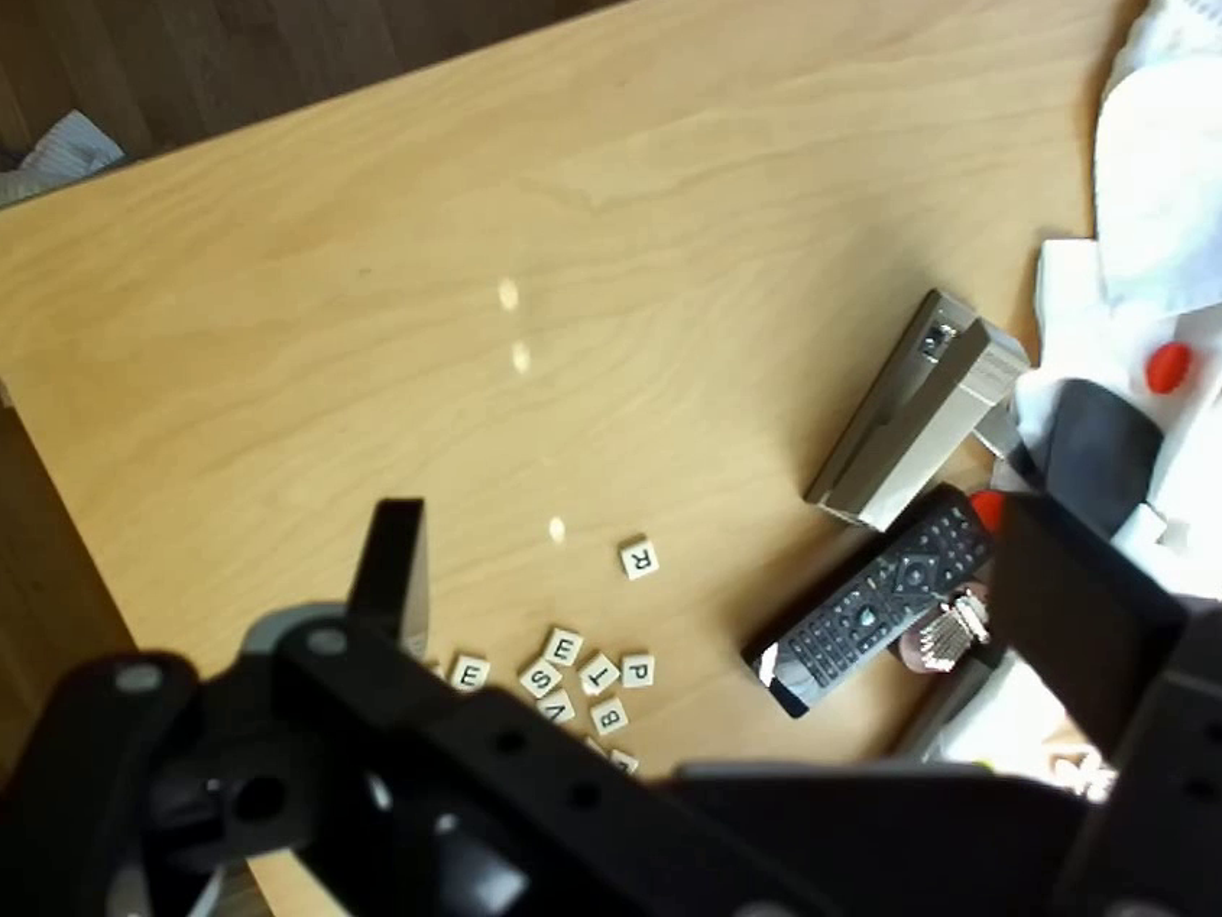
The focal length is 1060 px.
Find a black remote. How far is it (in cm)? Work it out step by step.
Location: (871, 599)
Edge pixels: (770, 692), (973, 517)
Size in the image = sqrt((973 - 770)^2 + (692 - 517)^2) = 268 px
Actual size ≈ 15.9 cm
Distance = focal length * actual size / size in the image = 1060 * 15.9 / 268 = 62.9 cm
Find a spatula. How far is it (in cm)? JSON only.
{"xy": [1101, 459], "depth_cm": 67.0}
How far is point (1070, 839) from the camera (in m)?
0.087
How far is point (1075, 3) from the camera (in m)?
0.573
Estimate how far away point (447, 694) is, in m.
0.099
